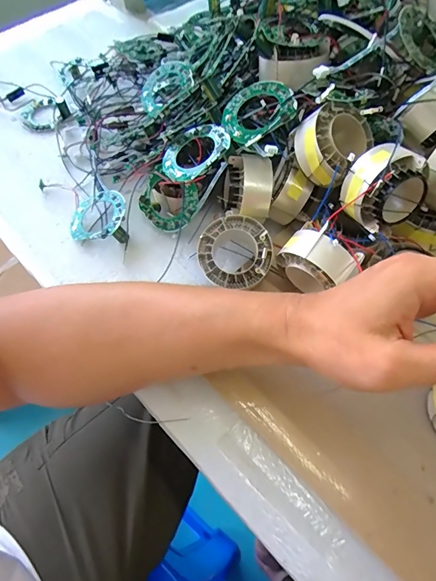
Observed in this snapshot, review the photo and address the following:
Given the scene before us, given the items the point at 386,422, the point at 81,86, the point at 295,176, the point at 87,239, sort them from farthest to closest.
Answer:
1. the point at 81,86
2. the point at 87,239
3. the point at 295,176
4. the point at 386,422

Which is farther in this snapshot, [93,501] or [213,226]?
[93,501]

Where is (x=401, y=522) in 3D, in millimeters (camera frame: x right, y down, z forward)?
(129, 163, 258)

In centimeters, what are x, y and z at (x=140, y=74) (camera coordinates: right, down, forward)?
(-10.3, -28.9, 49.1)

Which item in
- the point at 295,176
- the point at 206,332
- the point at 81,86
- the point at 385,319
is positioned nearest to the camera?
the point at 385,319

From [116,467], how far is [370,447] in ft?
0.941

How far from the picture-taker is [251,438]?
0.287 meters

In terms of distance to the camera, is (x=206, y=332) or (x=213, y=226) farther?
(x=213, y=226)

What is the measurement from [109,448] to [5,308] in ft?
0.776

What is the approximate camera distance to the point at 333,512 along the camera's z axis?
262mm

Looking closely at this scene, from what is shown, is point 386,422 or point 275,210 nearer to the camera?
point 386,422

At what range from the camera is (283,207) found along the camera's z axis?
13.67 inches

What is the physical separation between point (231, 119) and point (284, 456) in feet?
0.948

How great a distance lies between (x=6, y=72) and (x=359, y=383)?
0.735 meters

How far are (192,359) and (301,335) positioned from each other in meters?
0.079

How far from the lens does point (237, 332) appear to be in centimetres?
24.0

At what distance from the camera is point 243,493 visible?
270mm

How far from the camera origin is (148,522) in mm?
426

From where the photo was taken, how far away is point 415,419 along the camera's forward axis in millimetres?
292

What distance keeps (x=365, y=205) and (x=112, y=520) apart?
1.340 feet

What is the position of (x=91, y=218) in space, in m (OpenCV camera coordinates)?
(-0.136, -0.078, 0.396)

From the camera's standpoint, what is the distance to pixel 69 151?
17.41 inches

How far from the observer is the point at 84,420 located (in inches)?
18.38
